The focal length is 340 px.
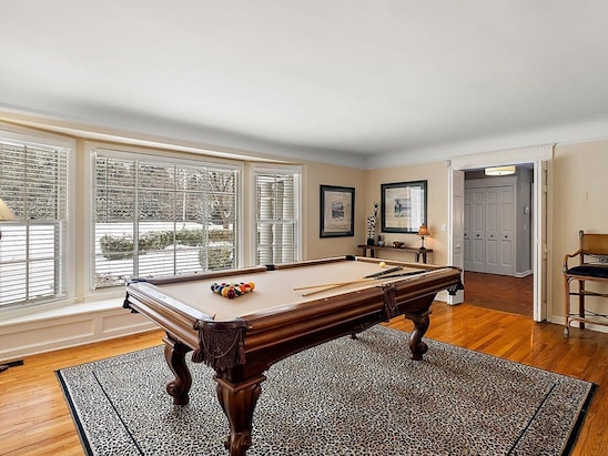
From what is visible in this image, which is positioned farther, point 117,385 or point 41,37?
point 117,385

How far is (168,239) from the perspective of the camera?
4.37 meters

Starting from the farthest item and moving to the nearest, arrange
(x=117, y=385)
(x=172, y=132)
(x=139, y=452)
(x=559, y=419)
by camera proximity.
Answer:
(x=172, y=132)
(x=117, y=385)
(x=559, y=419)
(x=139, y=452)

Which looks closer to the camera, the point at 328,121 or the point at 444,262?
the point at 328,121

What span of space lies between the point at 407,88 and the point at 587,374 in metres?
2.83

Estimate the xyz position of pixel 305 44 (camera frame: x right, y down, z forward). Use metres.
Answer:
(0.01, -1.20, 2.21)

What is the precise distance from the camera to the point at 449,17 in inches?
75.0

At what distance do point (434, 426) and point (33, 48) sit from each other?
3.54 metres

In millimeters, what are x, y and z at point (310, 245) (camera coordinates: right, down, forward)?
(98, 294, 5652)

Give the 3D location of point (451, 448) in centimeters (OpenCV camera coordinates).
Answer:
(82, 123, 191)

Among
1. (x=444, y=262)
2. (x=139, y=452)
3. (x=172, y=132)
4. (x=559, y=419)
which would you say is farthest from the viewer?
(x=444, y=262)

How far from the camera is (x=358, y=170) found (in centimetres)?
631

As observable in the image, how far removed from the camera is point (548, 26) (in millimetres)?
1990

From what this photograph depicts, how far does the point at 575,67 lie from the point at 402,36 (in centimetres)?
148

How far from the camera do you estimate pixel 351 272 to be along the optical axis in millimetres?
3063

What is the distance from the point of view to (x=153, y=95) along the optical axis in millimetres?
3093

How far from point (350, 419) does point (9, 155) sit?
3.75 m

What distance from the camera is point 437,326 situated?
413 cm

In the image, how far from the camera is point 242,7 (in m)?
1.80

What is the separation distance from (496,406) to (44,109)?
14.8 feet

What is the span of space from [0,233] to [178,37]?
7.40 ft

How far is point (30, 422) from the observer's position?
7.09ft

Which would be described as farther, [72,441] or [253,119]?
[253,119]
